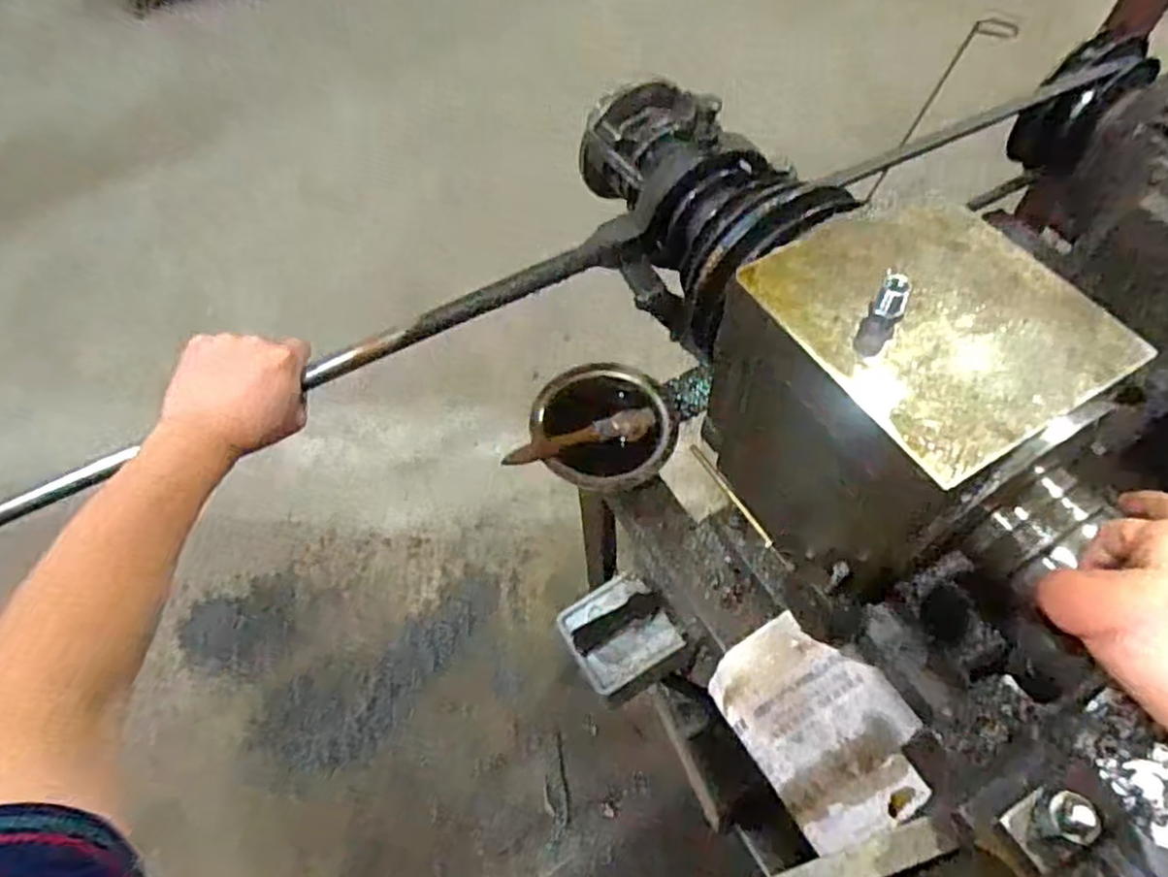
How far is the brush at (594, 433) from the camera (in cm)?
65.9
